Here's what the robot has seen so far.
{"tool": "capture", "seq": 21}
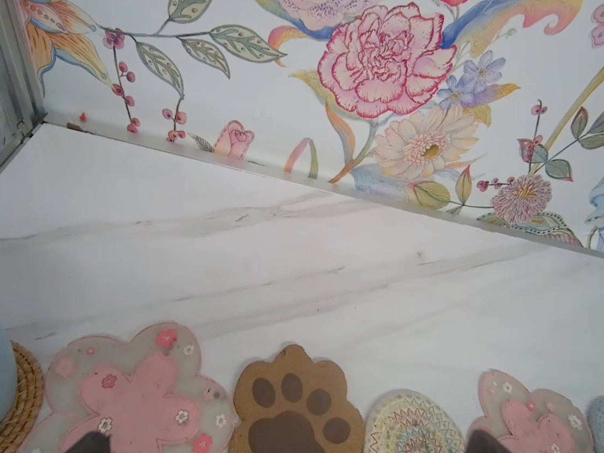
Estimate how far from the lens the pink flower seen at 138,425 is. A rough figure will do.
approximately 0.27 meters
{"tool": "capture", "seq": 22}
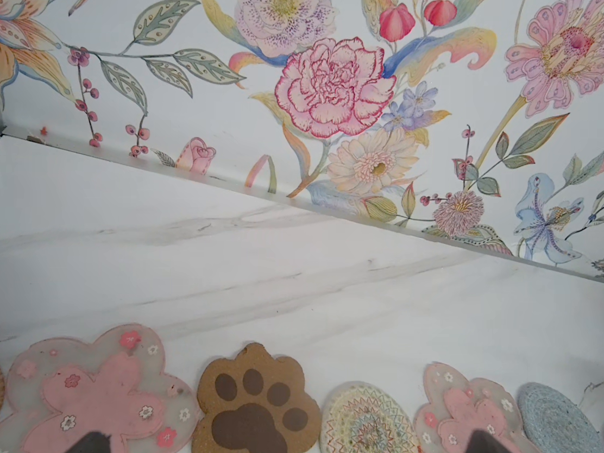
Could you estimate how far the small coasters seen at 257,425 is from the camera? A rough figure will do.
approximately 0.31 meters
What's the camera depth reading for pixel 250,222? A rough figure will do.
approximately 0.50 meters
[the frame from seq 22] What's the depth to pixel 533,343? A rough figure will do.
approximately 0.53 meters
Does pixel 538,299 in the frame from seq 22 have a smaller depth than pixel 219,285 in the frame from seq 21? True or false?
false
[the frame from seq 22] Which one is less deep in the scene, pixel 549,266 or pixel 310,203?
pixel 310,203
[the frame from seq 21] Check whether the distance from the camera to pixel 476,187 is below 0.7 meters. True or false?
true
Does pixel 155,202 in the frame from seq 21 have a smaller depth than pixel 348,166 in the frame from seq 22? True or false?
true
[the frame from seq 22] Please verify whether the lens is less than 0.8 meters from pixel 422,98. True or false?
true
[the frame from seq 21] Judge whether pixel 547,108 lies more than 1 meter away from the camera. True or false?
false
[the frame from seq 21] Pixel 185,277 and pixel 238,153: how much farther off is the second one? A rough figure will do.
approximately 0.17 meters
